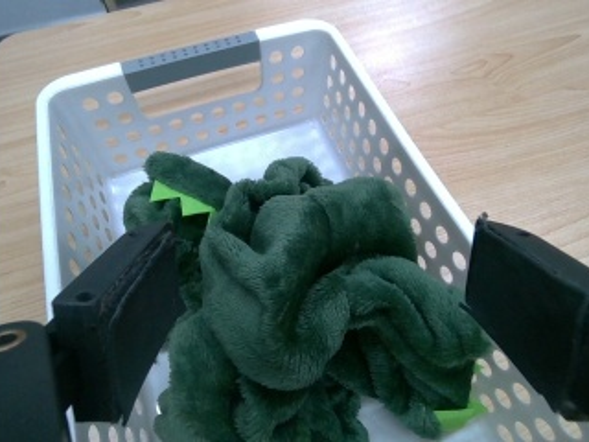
* **the grey handle seen at x=153, y=70 breadth:** 1.7 centimetres
* **the grey handle seen at x=153, y=70 length:** 7.7 centimetres
* **closest to lens, the grey handle seen at x=153, y=70 or the basket seen at x=311, y=115:** the grey handle
